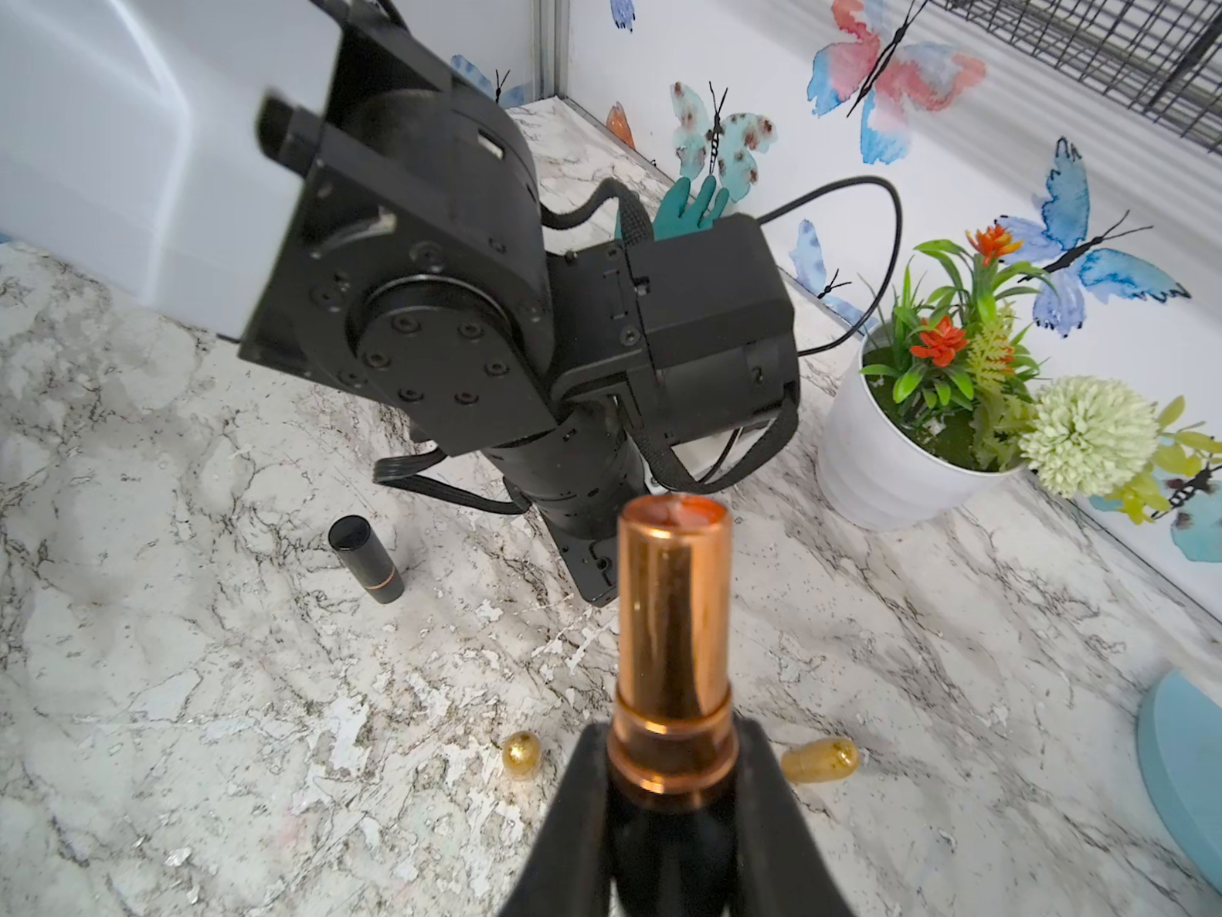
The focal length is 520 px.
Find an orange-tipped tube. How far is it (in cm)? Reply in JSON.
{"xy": [672, 745], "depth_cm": 7.2}
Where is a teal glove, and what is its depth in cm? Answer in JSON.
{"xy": [682, 217], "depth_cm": 57.1}
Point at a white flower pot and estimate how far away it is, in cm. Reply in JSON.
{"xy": [883, 480], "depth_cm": 34.9}
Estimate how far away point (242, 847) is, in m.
0.254
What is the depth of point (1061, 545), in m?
0.448
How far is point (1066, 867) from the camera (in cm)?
31.7
